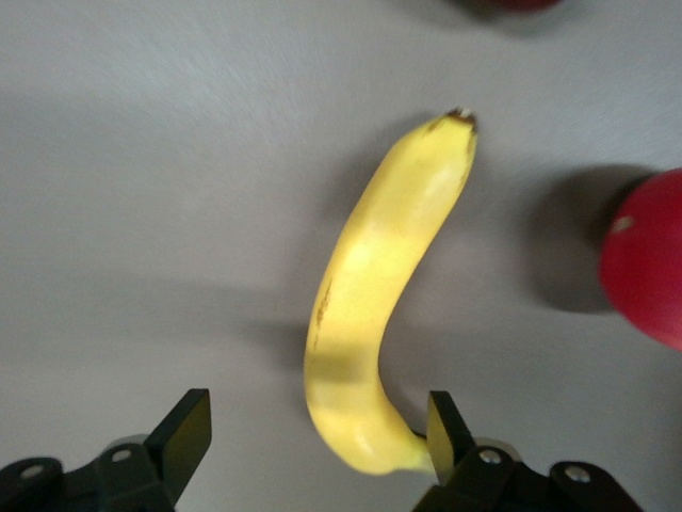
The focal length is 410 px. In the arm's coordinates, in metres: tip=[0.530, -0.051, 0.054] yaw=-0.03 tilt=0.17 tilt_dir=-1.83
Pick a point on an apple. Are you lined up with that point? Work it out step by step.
Apple: at (640, 260)
Spot straight below the gripper: (324, 378)
Offset right in the image: about 0.125 m
Offset up in the image: about 0.060 m
Image right, in the arm's axes = (cos(yaw), sin(yaw)) = (cos(-0.03), sin(-0.03)) = (1.000, -0.030)
Image up, in the arm's axes = (-sin(yaw), cos(yaw)) = (0.030, 1.000)
Move = offset right * image right + offset up * image up = 0.125 * (1.000, -0.030) + 0.060 * (0.030, 1.000) = (0.127, 0.056) m
Goal = tip + move = (0.530, -0.051) + (0.127, 0.056) = (0.657, 0.005) m
Length of the move = sqrt(0.127^2 + 0.056^2) = 0.139 m
Lined up (within 0.02 m)? 0.139 >= 0.02, so no
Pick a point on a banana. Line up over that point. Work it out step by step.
Banana: at (410, 194)
Spot straight below the gripper: (324, 378)
Offset right in the image: about 0.037 m
Offset up in the image: about 0.085 m
Image right, in the arm's axes = (cos(yaw), sin(yaw)) = (cos(-0.03), sin(-0.03)) = (1.000, -0.030)
Image up, in the arm's axes = (-sin(yaw), cos(yaw)) = (0.030, 1.000)
Move = offset right * image right + offset up * image up = 0.037 * (1.000, -0.030) + 0.085 * (0.030, 1.000) = (0.040, 0.084) m
Goal = tip + move = (0.530, -0.051) + (0.040, 0.084) = (0.570, 0.033) m
Length of the move = sqrt(0.040^2 + 0.084^2) = 0.093 m
Lined up to begin with (within 0.02 m)? 0.093 >= 0.02, so no
